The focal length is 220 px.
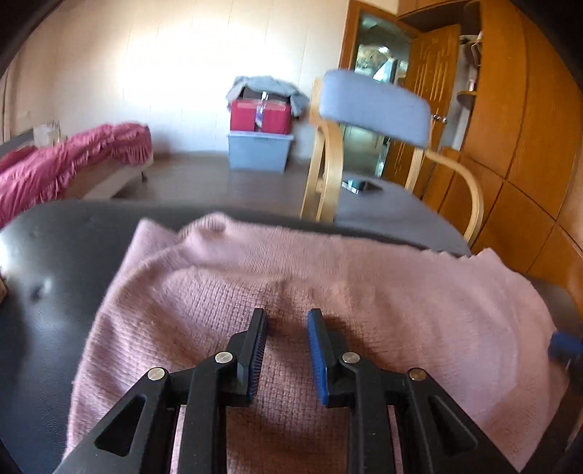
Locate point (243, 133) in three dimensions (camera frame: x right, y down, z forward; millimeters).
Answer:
(-359, -994, 1619)

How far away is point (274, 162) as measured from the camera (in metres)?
1.856

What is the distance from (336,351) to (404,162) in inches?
95.36

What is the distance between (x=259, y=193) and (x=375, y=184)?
1013mm

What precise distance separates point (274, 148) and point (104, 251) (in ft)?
5.930

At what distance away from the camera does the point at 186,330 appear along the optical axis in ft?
0.334

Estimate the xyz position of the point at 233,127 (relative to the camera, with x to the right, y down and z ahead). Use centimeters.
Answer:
(-44.5, -105.8, 160.0)

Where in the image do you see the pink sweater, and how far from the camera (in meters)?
(328, 292), 0.137 meters

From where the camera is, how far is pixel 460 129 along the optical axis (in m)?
1.254

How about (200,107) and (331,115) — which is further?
(200,107)

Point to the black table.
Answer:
(54, 292)

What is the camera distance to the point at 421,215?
1.890 ft

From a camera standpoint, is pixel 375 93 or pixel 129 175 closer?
pixel 375 93

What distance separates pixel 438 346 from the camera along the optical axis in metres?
0.111

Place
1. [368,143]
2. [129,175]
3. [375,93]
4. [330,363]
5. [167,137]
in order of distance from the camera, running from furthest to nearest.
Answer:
1. [368,143]
2. [167,137]
3. [129,175]
4. [375,93]
5. [330,363]

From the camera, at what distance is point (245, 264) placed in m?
0.152

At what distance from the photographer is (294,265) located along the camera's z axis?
0.504 ft

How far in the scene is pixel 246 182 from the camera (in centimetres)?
168.0

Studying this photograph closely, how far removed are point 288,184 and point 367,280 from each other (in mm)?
1703
